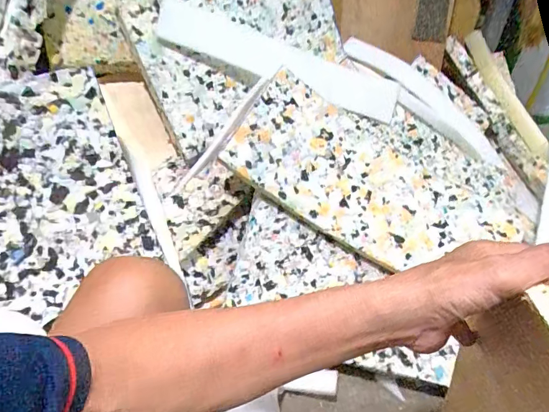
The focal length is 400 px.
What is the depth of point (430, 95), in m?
0.86
